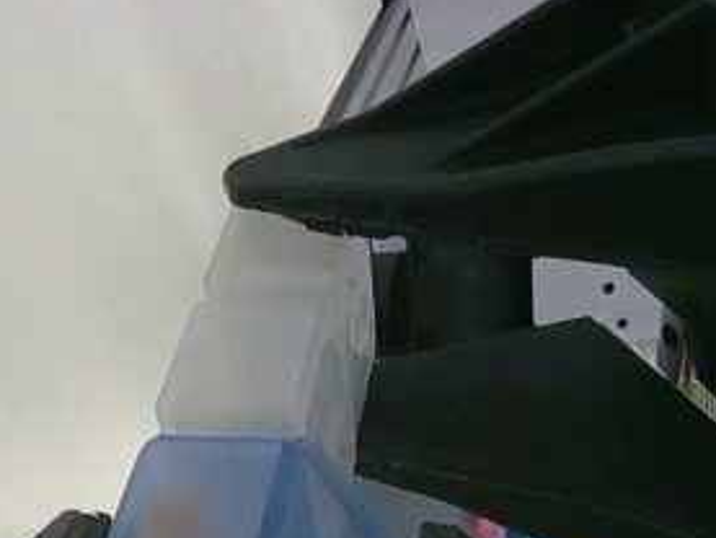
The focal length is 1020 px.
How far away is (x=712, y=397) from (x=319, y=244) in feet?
0.28

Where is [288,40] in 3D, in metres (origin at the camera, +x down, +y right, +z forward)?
(-0.133, -0.042, 0.619)

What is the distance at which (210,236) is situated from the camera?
518 mm

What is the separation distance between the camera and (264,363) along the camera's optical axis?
0.15m

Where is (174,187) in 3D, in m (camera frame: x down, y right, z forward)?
(-0.038, -0.088, 0.489)

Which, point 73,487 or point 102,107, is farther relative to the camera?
point 102,107

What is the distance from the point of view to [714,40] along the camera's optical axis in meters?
0.16

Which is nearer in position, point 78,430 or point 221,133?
point 78,430

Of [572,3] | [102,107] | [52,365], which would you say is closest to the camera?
[572,3]

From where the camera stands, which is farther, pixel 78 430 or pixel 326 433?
pixel 78 430

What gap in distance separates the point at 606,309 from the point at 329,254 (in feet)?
1.19

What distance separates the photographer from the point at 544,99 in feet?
0.54

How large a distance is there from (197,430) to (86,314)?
0.29 m

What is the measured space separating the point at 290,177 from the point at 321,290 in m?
0.02

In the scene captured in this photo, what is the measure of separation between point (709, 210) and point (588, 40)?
59mm

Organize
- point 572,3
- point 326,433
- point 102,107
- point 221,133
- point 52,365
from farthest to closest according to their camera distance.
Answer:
point 221,133 > point 102,107 > point 52,365 > point 572,3 > point 326,433

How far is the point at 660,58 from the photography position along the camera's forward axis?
0.547 ft

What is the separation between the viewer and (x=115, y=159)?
44.5 centimetres

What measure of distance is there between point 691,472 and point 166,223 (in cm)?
34.4

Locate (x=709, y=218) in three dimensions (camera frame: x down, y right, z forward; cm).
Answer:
(-0.6, 4.5, 13.5)

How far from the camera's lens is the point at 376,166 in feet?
0.54

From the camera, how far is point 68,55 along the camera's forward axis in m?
0.42

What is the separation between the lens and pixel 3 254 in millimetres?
374
